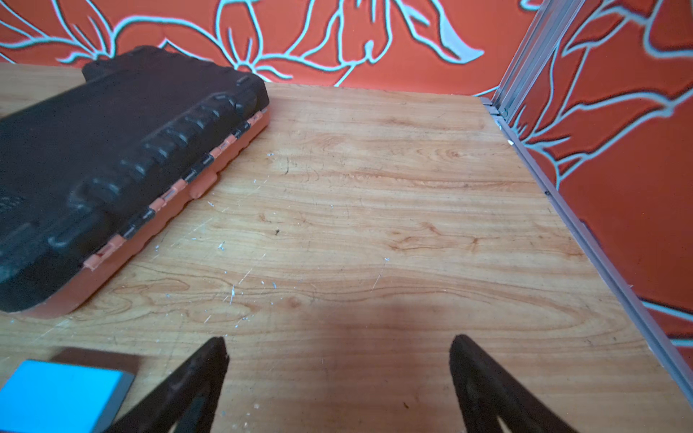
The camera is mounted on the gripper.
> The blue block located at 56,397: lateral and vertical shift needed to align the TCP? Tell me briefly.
6.0in to the left and 2.1in down, then it's aligned.
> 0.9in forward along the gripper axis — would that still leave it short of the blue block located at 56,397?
no
